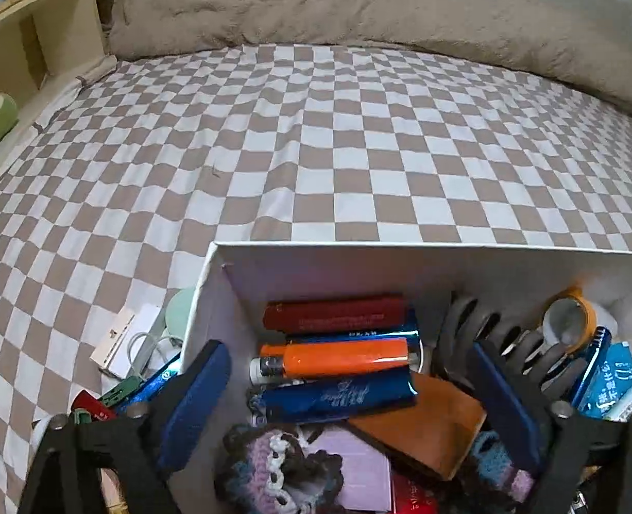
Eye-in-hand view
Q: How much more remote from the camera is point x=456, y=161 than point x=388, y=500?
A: 0.226 m
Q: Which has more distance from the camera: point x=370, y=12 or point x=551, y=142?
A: point x=370, y=12
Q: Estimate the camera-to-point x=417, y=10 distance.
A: 0.533 m
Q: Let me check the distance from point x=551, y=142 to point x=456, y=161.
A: 0.231 m
